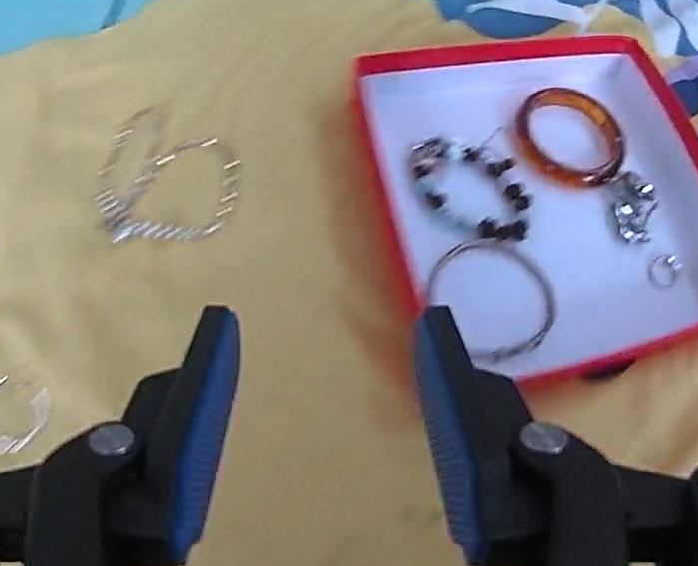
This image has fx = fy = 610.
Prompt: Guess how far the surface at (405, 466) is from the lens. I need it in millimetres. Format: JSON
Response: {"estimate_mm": 275}

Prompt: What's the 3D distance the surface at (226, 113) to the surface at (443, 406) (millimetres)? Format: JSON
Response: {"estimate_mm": 302}

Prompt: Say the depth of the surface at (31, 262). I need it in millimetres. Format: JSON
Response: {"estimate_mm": 308}

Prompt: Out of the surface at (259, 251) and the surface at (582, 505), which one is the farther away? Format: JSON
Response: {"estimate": "surface at (259, 251)"}

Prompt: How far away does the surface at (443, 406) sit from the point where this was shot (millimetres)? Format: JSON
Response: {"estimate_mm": 99}

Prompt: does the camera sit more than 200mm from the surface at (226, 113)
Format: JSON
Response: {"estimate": true}

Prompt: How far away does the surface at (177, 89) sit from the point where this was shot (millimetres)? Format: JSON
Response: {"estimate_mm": 366}

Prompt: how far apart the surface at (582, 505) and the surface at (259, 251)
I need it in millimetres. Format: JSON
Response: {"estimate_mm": 267}

